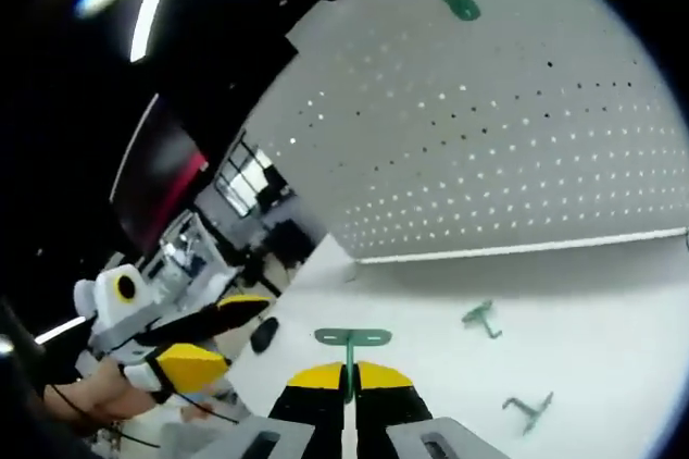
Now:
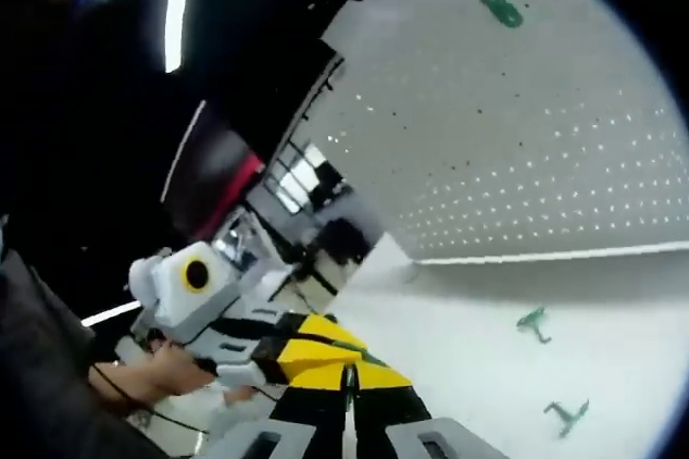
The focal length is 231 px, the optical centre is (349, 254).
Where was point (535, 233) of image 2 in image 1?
[479, 228]
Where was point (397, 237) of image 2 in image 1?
[337, 236]
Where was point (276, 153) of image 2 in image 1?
[227, 154]
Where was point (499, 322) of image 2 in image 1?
[445, 318]
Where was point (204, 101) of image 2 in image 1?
[157, 95]
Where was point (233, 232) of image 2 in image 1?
[182, 236]
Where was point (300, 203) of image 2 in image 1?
[249, 206]
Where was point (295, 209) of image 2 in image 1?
[243, 211]
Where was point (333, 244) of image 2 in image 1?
[280, 246]
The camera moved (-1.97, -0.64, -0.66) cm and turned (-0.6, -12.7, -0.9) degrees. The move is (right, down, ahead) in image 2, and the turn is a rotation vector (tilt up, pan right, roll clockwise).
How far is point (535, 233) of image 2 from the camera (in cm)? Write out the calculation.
Same point in image 1: (479, 228)
Lens distortion: too large to triangulate
Estimated depth ~ 24.4 cm
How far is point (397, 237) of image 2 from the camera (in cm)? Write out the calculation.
Same point in image 1: (337, 236)
Lens distortion: small
Without the rotation = (337, 236) rotated by (0.6, 12.7, 0.9) degrees = (389, 234)
Shift in x = 389 - 397 = -8 px, too small to triangulate
Estimated depth ~ 48.0 cm
